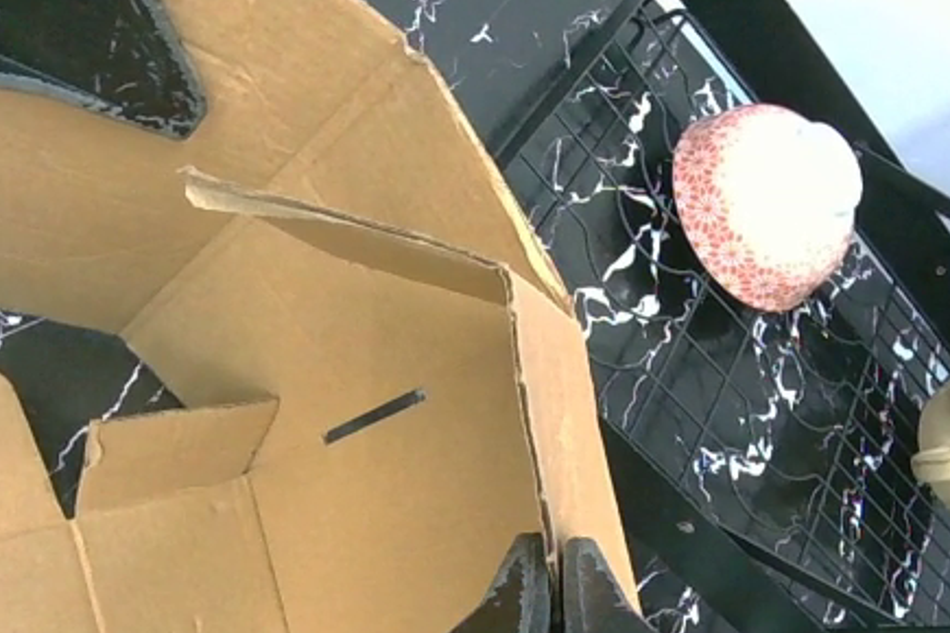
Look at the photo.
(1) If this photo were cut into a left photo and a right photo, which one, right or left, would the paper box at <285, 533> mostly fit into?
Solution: left
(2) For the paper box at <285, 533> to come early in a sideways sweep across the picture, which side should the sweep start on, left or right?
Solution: left
